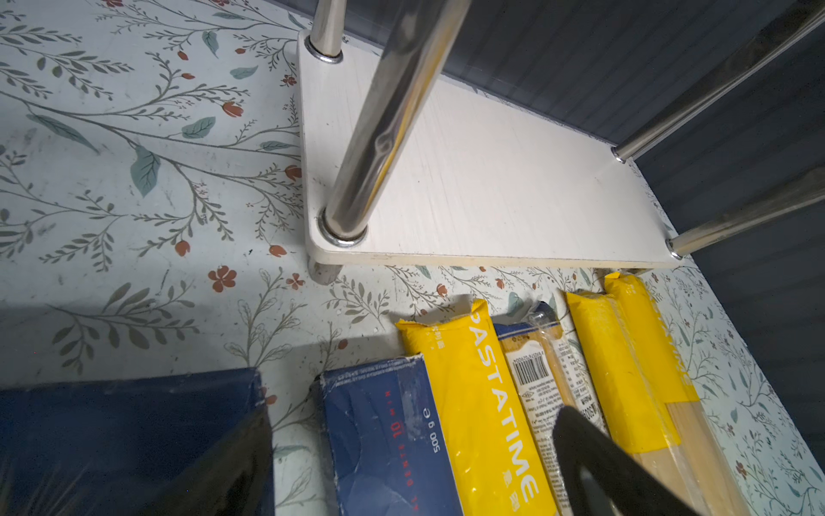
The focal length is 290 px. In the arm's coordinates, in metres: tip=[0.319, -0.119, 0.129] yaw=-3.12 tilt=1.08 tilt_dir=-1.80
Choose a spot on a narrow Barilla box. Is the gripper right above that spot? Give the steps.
Narrow Barilla box: at (379, 437)
Where the gripper would land: (346, 437)
Offset right in the image ≈ 0.018 m
Offset up in the image ≈ 0.000 m
Image right, in the arm's axes = (cos(yaw), sin(yaw)) = (cos(-3.12), sin(-3.12)) = (-1.000, -0.022)
Image up, in the arm's axes = (-sin(yaw), cos(yaw)) = (0.022, -1.000)
Move = offset right · image right + offset up · image up = 0.018 · (-1.000, -0.022) + 0.000 · (0.022, -1.000) = (-0.018, 0.000) m
Target = tip + move = (0.319, -0.119) + (-0.018, 0.000) = (0.301, -0.119) m
Length of the move = √((-0.018)² + 0.000²) = 0.018 m
Lined up (within 0.02 m)? 0.018 < 0.02, so yes
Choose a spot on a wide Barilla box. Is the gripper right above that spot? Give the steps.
Wide Barilla box: at (125, 429)
Where the gripper would land: (346, 437)
Offset right in the image ≈ -0.085 m
Offset up in the image ≈ 0.000 m
Image right, in the arm's axes = (cos(yaw), sin(yaw)) = (cos(-3.12), sin(-3.12)) = (-1.000, -0.022)
Image up, in the arm's axes = (-sin(yaw), cos(yaw)) = (0.022, -1.000)
Move = offset right · image right + offset up · image up = -0.085 · (-1.000, -0.022) + 0.000 · (0.022, -1.000) = (0.085, 0.002) m
Target = tip + move = (0.319, -0.119) + (0.085, 0.002) = (0.404, -0.117) m
Length of the move = √(0.085² + 0.002²) = 0.085 m
Lined up (within 0.02 m)? 0.085 ≥ 0.02, so no
